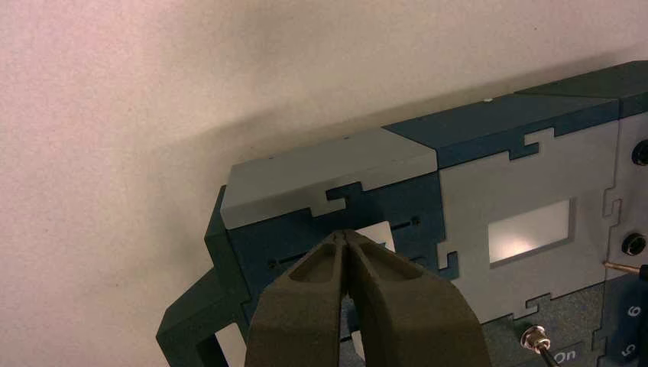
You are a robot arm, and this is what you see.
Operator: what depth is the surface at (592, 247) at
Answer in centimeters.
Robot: Close to 18.7 cm.
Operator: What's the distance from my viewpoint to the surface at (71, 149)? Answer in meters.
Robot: 0.199 m, roughly.
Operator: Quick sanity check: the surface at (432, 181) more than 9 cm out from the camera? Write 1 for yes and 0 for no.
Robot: 1
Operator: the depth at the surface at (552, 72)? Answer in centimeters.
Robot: 24.3 cm, roughly.
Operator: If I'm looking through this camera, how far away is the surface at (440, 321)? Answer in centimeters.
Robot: Looks like 7.1 cm.
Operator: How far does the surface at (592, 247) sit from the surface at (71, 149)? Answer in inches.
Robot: That's roughly 12.3 in.
